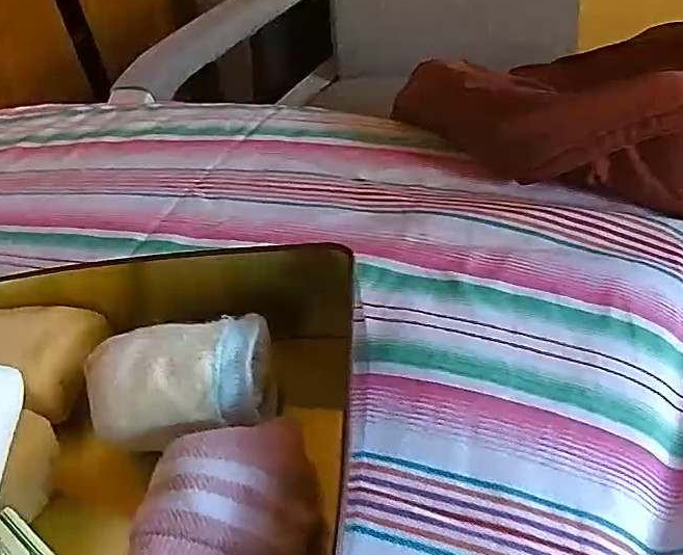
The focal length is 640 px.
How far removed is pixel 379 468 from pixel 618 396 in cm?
10.5

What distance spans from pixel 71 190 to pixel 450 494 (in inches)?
13.62

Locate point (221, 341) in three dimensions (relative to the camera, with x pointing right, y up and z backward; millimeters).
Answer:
(-43, -23, -228)

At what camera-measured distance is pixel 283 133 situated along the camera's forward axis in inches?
17.20

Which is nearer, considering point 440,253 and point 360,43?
point 440,253

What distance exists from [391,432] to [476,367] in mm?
47

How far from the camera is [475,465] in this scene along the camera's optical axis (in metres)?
0.224

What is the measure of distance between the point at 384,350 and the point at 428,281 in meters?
0.048

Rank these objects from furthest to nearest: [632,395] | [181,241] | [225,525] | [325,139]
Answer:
[325,139]
[181,241]
[632,395]
[225,525]

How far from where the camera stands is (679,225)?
1.030ft

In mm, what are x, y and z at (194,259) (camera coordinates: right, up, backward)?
(-60, 8, -263)

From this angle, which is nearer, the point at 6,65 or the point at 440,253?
the point at 440,253

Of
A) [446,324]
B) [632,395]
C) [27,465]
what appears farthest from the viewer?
[446,324]

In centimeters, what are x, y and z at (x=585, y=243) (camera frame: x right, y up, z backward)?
(12.7, 2.2, -31.6)

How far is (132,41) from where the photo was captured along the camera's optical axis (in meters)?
1.191

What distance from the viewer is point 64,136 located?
51.4 cm

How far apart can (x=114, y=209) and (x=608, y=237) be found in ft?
0.971

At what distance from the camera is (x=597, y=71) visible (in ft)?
1.442

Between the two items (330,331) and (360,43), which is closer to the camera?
(330,331)

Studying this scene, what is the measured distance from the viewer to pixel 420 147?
399 millimetres

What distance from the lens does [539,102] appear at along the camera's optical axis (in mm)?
317

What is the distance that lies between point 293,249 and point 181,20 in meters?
1.255

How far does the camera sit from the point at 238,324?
23.8 centimetres
